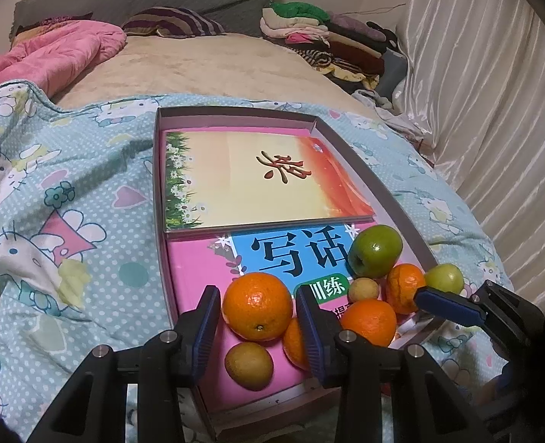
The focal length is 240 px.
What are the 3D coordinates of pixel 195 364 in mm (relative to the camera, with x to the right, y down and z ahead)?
(-26, 49, 66)

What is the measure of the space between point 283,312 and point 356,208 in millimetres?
153

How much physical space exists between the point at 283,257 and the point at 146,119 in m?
0.243

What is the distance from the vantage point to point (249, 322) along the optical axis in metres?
0.110

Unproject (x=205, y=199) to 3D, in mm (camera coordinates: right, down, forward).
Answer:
(-54, -18, 182)

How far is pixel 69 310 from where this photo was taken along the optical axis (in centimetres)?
10.0

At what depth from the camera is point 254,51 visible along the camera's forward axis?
0.807 meters

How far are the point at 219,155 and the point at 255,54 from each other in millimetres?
785

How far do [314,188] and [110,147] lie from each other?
21.1 centimetres

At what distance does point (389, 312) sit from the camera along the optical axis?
0.431ft

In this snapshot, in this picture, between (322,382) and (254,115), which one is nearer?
(322,382)

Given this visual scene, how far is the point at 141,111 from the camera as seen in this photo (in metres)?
0.263

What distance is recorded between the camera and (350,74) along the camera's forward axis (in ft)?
4.418

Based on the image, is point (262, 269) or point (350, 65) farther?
point (350, 65)

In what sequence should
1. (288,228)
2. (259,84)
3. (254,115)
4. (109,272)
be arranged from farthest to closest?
(259,84) → (254,115) → (288,228) → (109,272)

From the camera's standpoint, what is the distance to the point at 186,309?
0.131 metres

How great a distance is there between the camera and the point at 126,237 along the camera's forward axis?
5.76 inches

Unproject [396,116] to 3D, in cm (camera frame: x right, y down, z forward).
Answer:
(75.9, -64.3, 118.5)

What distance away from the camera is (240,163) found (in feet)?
0.736

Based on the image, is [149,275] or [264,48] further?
[264,48]

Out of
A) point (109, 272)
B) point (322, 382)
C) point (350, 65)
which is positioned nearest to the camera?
point (322, 382)

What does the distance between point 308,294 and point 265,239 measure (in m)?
0.080
